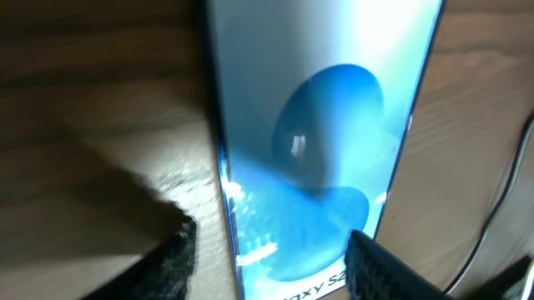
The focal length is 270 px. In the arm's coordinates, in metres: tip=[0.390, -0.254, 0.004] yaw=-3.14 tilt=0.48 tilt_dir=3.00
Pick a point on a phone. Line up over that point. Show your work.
Phone: pixel (319, 59)
Spot straight below the gripper: (258, 233)
Offset right in the image ~ 0.016 m
Offset up in the image ~ 0.062 m
Image right, in the arm's axes = (cos(yaw), sin(yaw)) = (cos(-3.14), sin(-3.14)) = (-1.000, -0.002)
Image up, in the arm's axes = (-sin(yaw), cos(yaw)) = (0.002, -1.000)
Move = offset right * image right + offset up * image up = 0.016 * (-1.000, -0.002) + 0.062 * (0.002, -1.000) = (-0.016, -0.062) m
Goal = tip + move = (0.390, -0.254) + (-0.016, -0.062) = (0.374, -0.316) m
Length of the move = sqrt((-0.016)**2 + (-0.062)**2) = 0.064 m
Lined up before the move (within 0.02 m)? 0.064 >= 0.02, so no
